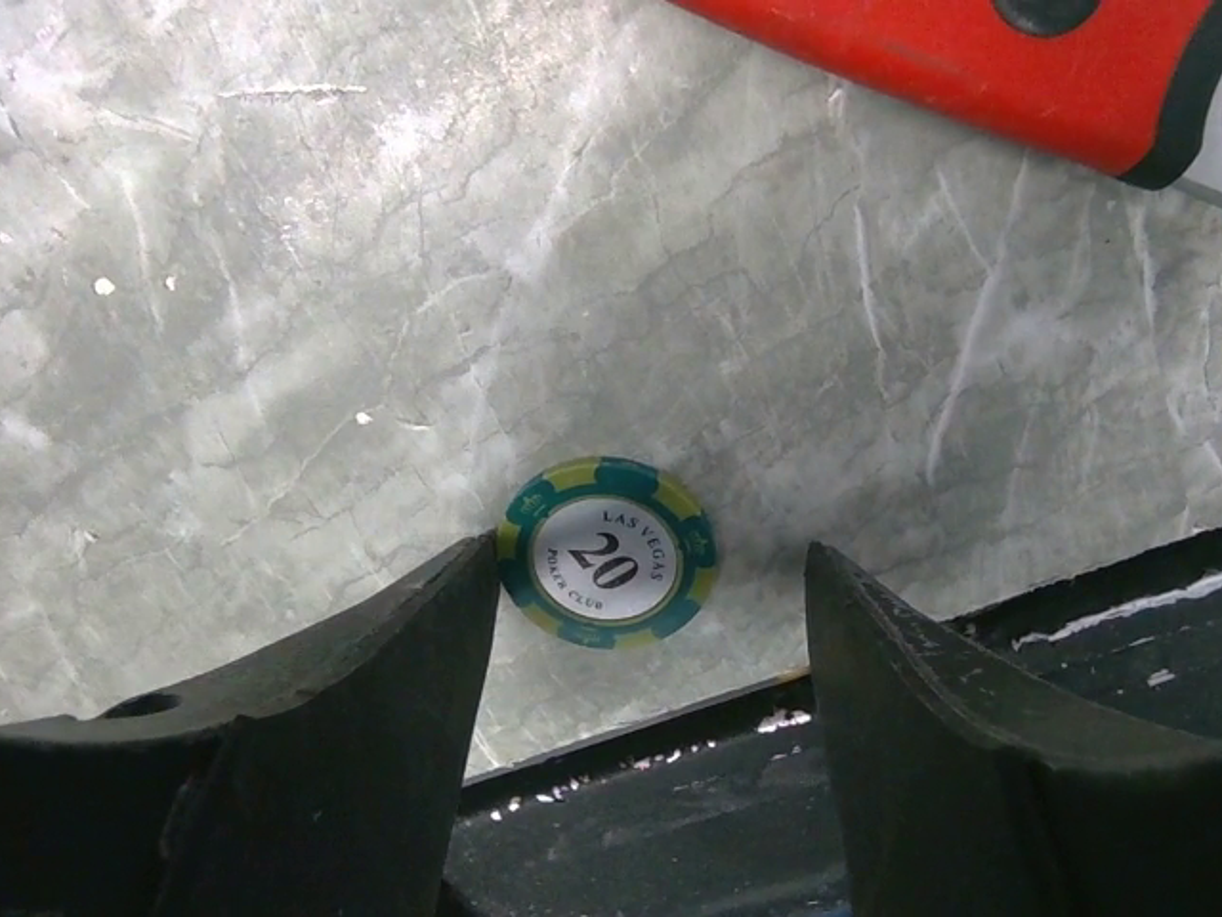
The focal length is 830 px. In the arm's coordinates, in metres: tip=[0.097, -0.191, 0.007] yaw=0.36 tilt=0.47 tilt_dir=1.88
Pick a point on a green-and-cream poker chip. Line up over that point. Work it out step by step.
Green-and-cream poker chip: at (610, 554)
Going straight down, the gripper lands at: (649, 555)
Error right in the picture ≈ -0.008 m
Error up in the picture ≈ 0.000 m
Picture right, in the arm's axes = (cos(yaw), sin(yaw)) = (cos(0.36), sin(0.36)) = (0.936, 0.352)
Picture up, in the arm's axes = (-sin(yaw), cos(yaw)) = (-0.352, 0.936)
Move = error right × picture right + error up × picture up = -0.008 × (0.936, 0.352) + 0.000 × (-0.352, 0.936) = (-0.007, -0.003) m
New position = tip + move = (0.097, -0.191) + (-0.007, -0.003) = (0.090, -0.194) m
Distance to move = √((-0.007)² + (-0.003)²) = 0.008 m
Lined up already (within 0.02 m)? 0.008 < 0.02, so yes
